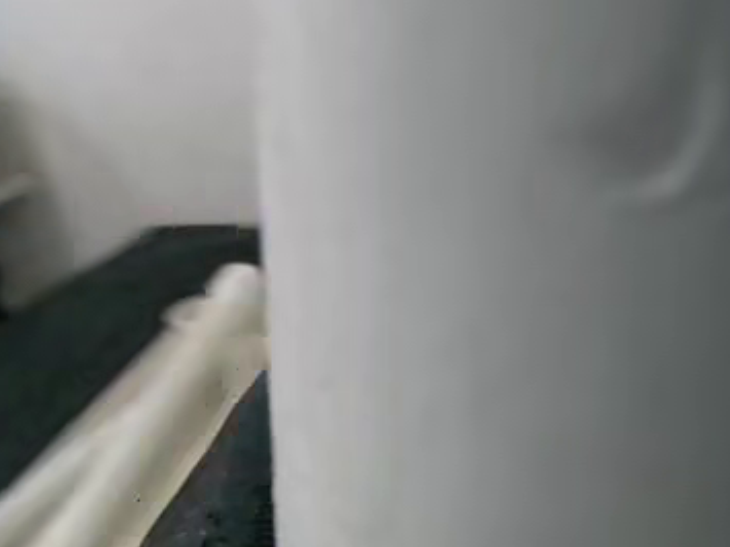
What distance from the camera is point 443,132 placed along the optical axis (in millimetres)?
52

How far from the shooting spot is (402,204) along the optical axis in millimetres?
55

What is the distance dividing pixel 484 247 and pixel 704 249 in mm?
13

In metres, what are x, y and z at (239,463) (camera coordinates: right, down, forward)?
(-0.012, 0.018, 0.079)

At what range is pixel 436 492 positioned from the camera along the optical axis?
0.057 m

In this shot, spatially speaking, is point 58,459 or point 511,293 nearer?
point 511,293

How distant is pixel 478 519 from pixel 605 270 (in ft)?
0.063

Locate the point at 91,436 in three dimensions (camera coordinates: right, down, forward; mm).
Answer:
(-210, 125, 652)

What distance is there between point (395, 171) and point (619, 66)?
0.051 feet

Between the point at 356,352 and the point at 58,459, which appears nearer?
the point at 356,352

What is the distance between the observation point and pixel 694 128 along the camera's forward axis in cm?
4.7

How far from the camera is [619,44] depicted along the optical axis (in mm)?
48

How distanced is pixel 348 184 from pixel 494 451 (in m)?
0.020

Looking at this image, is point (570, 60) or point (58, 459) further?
point (58, 459)

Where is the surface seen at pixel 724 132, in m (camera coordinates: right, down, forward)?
(0.021, -0.008, 0.047)

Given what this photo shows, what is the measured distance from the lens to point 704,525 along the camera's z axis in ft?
0.168

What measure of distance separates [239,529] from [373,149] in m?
0.036

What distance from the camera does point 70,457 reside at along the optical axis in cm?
63.4

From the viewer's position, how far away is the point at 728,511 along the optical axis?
0.165 ft

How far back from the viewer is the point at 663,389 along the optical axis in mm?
49
